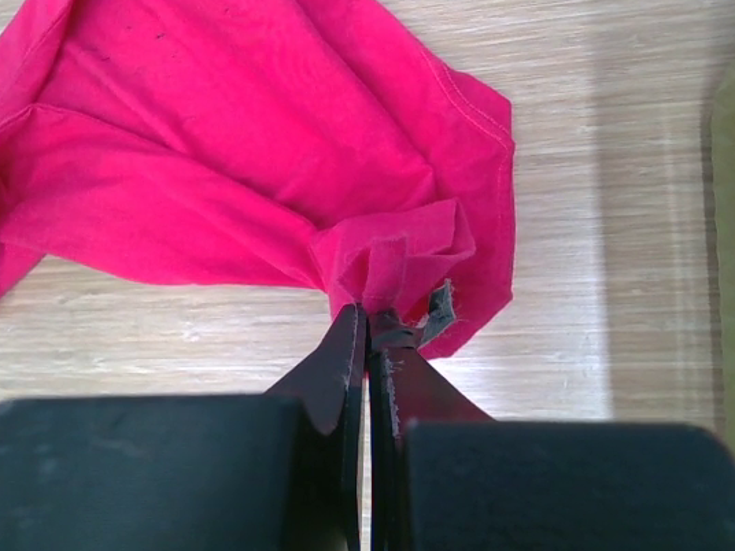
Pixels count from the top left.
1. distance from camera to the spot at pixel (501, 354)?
33 centimeters
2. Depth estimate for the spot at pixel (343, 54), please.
32 centimeters
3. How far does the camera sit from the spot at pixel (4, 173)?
38 centimeters
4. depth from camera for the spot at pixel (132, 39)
37 centimeters
